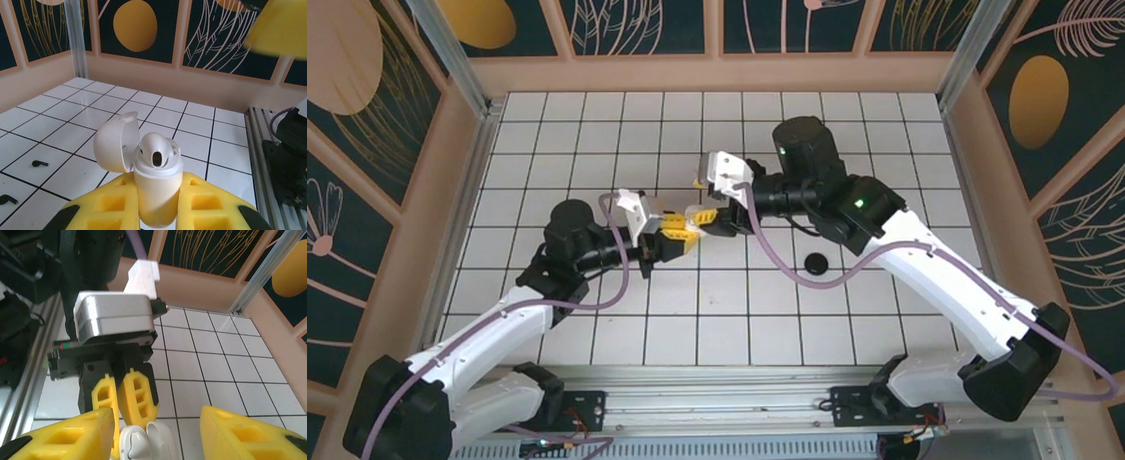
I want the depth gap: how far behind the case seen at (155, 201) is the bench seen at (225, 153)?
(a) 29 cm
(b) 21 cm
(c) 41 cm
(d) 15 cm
c
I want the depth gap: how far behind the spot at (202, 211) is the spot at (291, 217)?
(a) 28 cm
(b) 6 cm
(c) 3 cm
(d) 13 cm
a
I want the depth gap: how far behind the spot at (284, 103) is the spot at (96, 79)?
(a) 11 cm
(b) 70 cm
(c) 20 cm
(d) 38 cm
c
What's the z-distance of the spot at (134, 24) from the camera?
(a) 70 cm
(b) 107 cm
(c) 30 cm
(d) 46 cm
a
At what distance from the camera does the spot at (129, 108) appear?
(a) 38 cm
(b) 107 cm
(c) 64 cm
c
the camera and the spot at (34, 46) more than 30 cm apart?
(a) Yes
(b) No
a
